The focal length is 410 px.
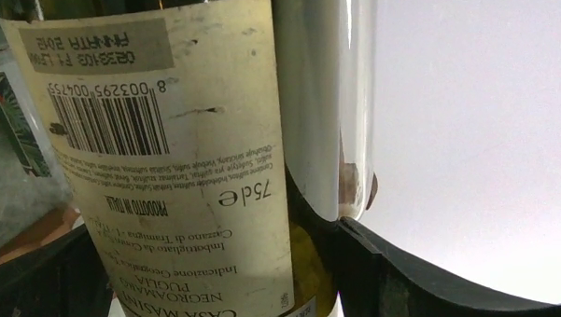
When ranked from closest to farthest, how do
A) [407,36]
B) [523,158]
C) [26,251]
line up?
[26,251]
[523,158]
[407,36]

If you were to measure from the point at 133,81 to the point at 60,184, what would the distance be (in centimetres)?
33.5

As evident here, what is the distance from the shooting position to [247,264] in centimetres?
9.5

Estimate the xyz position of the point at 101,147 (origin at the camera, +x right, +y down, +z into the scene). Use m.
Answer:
(-0.036, -0.002, 0.078)

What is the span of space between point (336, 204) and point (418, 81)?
14.45 inches

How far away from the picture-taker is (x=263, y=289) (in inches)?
3.94

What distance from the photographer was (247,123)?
81 mm

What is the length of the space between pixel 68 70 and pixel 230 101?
30 millimetres

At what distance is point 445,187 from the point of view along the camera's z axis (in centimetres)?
42.6

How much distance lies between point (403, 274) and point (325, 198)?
0.090ft

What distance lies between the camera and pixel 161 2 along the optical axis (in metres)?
0.067

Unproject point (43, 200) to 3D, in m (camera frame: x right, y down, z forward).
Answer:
(-0.212, 0.038, 0.341)

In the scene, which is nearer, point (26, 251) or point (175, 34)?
point (175, 34)

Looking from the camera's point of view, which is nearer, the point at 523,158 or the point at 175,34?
the point at 175,34

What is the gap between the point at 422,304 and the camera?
73 mm

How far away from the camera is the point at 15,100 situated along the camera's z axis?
257 millimetres

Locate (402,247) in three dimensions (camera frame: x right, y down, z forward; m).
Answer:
(0.129, 0.095, 0.439)

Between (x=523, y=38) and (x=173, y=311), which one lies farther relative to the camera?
(x=523, y=38)

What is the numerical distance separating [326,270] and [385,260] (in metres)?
0.023

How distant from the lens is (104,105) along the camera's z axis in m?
0.073

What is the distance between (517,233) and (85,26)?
42.7cm

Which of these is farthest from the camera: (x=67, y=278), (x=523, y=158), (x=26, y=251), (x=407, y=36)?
(x=407, y=36)

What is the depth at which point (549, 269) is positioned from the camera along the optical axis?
1.261ft
